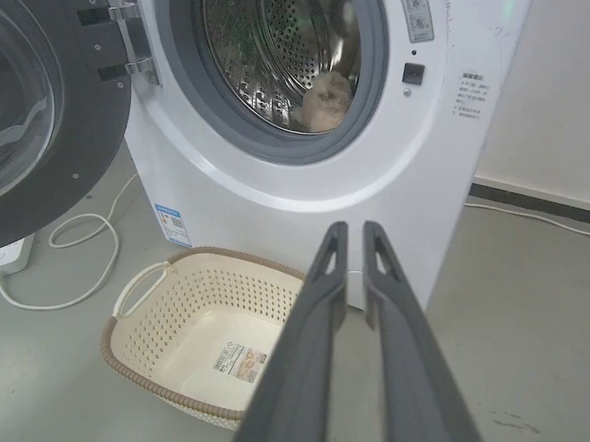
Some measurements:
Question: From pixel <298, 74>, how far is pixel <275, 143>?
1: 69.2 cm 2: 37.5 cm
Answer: 2

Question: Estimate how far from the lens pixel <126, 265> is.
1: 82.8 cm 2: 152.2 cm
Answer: 1

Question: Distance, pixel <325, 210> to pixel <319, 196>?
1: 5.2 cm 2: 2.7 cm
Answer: 2

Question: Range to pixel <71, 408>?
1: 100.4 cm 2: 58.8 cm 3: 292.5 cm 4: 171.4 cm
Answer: 2

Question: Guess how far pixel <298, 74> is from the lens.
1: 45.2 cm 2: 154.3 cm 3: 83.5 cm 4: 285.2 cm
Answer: 3

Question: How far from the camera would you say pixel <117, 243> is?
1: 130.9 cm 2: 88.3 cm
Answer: 2

